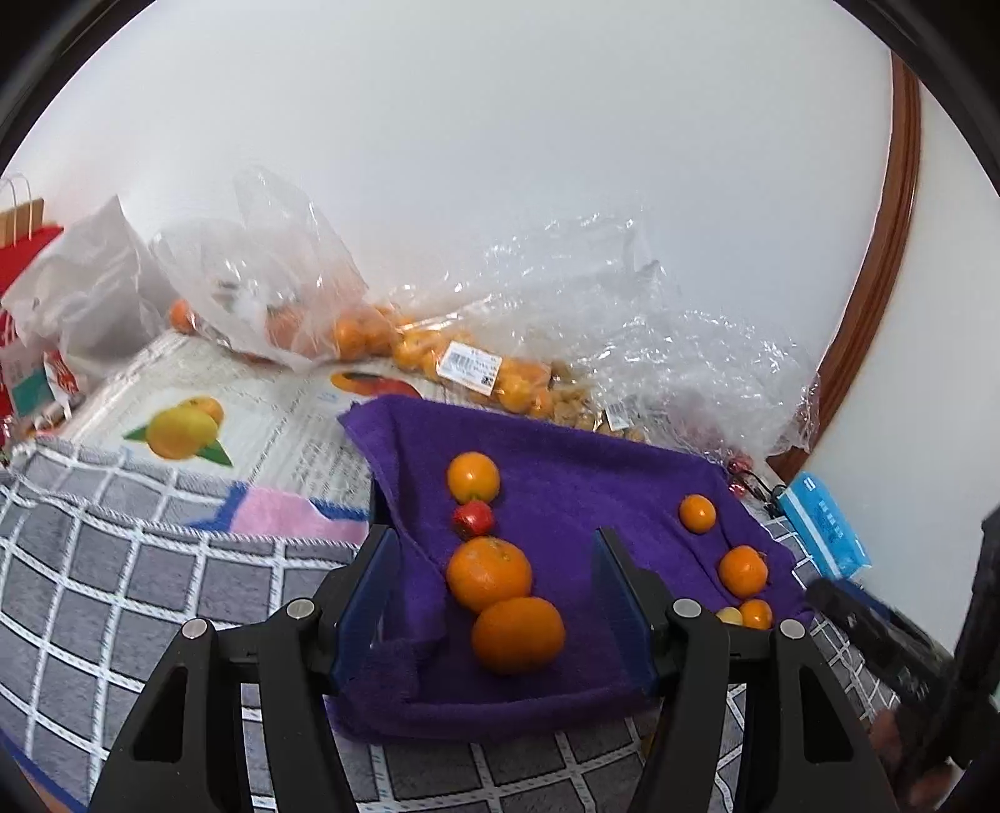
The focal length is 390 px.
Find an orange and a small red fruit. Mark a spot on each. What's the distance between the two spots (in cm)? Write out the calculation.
Orange: pixel (519, 636), depth ≈ 14.3 cm
Small red fruit: pixel (474, 518), depth ≈ 21.2 cm
Gap across the image ≈ 4.2 cm
Depth gap = 21.2 - 14.3 = 6.9 cm
Distance = √(gap across the image² + depth gap²) = √(4.2² + 6.9²) = 8.1 cm
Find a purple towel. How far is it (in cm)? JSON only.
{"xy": [567, 481], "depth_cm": 30.6}
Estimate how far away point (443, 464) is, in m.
0.26
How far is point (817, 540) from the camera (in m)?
0.33
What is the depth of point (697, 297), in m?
0.45
